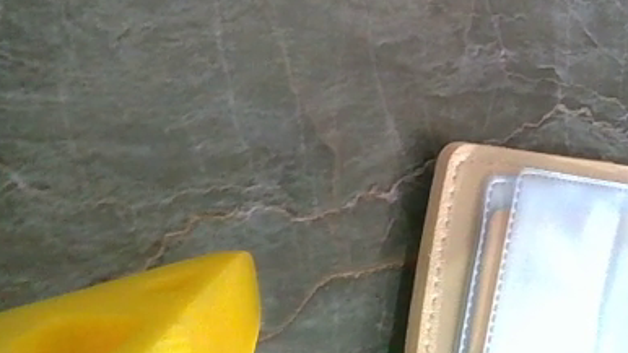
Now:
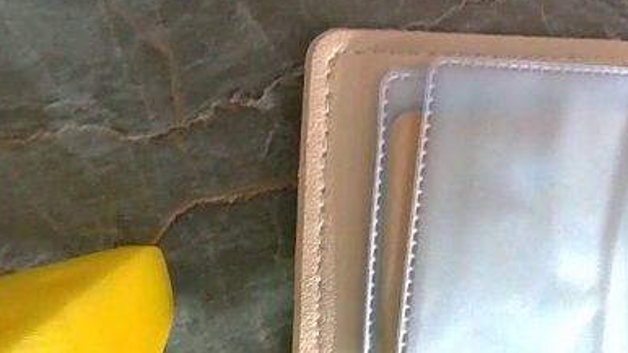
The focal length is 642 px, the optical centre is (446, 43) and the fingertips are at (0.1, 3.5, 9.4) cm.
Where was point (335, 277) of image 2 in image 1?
[437, 342]
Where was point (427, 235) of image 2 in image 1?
[502, 308]
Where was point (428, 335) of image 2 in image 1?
out of view
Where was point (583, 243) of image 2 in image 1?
[590, 314]
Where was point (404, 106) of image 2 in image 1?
[499, 204]
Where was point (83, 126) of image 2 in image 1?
[267, 207]
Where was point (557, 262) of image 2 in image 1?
[576, 331]
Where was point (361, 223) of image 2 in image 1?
[459, 297]
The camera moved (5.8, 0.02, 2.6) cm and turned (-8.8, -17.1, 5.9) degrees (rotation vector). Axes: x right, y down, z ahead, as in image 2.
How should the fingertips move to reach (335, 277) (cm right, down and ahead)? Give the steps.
In image 1: (437, 342)
Lens distortion: small
Corrected for the turn = (437, 342) rotated by (8.8, 17.1, -5.9) degrees = (655, 229)
Disparity in x = 655 − 335 = 320 px
Pixels from centre = 655 − 446 = 209 px
Depth = (focal length × move right − pixels from centre × move ahead) / disparity = (642 × 5.8 − 209 × 2.6) / 320 = (3723.6 − 543.4) / 320 = 3180.2 / 320 = 9.9 cm
Right of the camera = (x − centre x) × depth / focal length = (335 − 446) × 9.9 / 642 = -1.7 cm
Down from the camera = (y − centre y) × depth / focal length = (277 − 43) × 9.9 / 642 = 3.6 cm
Offset = (right, down, depth) − fingertips = (-1.7, 3.6, 9.9) − (0.1, 3.5, 9.4) = (-1.8, 0.1, 0.5) cm
Would the fingertips close on that exact spot? yes
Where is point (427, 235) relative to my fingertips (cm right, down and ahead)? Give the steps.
In image 1: (502, 308)
Lens distortion: small
Corrected for the turn = (502, 308) rotated by (8.8, 17.1, -5.9) degrees = (722, 197)
Disparity in x = 722 − 427 = 295 px
Pixels from centre = 722 − 446 = 276 px
Depth = (focal length × move right − pixels from centre × move ahead) / disparity = (642 × 5.8 − 276 × 2.6) / 295 = (3723.6 − 717.6) / 295 = 3006 / 295 = 10.2 cm
Right of the camera = (x − centre x) × depth / focal length = (427 − 446) × 10.2 / 642 = -0.3 cm
Down from the camera = (y − centre y) × depth / focal length = (235 − 43) × 10.2 / 642 = 3.1 cm
Offset = (right, down, depth) − fingertips = (-0.3, 3.1, 10.2) − (0.1, 3.5, 9.4) = (-0.4, -0.4, 0.8) cm
Would the fingertips close on that exact spot? maybe
